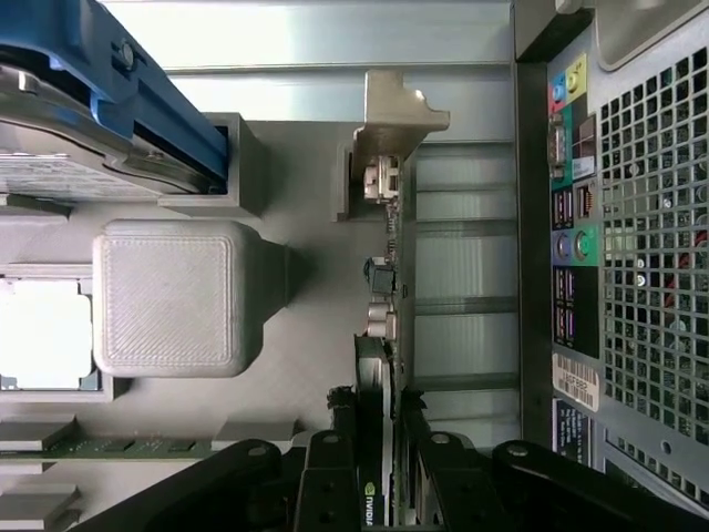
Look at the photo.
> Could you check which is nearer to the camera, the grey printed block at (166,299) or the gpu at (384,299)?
the grey printed block
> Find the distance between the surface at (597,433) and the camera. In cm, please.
about 20.4 cm
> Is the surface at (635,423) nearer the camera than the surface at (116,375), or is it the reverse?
the surface at (116,375)
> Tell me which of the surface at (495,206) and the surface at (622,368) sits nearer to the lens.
the surface at (622,368)
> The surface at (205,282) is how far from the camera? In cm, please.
about 7.6 cm
